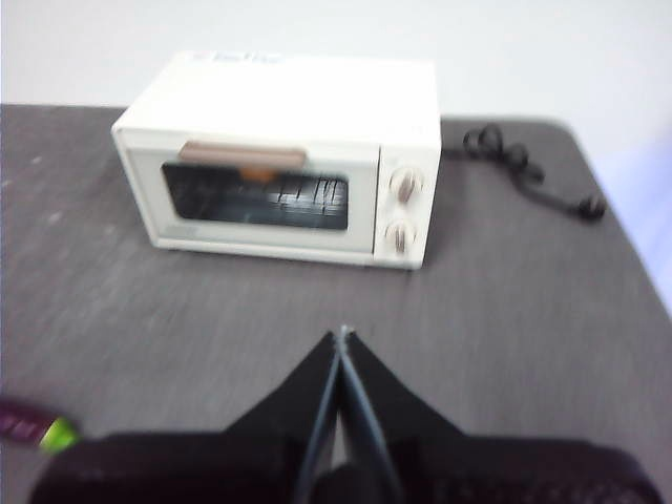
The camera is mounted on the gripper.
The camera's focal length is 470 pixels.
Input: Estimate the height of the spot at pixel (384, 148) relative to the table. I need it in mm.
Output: It's 198 millimeters up.
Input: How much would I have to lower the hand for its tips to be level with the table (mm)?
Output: The tips are 357 millimeters up.
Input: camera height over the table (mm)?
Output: The camera is at 469 millimeters.
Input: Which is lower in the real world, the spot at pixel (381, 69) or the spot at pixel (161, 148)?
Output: The spot at pixel (161, 148) is lower.
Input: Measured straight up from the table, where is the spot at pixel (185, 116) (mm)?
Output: It's 203 millimeters up.
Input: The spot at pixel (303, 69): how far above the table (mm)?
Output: It's 203 millimeters up.
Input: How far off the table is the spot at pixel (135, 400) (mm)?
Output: Its height is 0 millimeters.
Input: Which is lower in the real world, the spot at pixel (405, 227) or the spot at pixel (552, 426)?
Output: The spot at pixel (552, 426) is lower.
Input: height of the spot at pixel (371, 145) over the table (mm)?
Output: It's 200 millimeters up.
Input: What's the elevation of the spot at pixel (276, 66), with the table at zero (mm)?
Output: Its height is 203 millimeters.
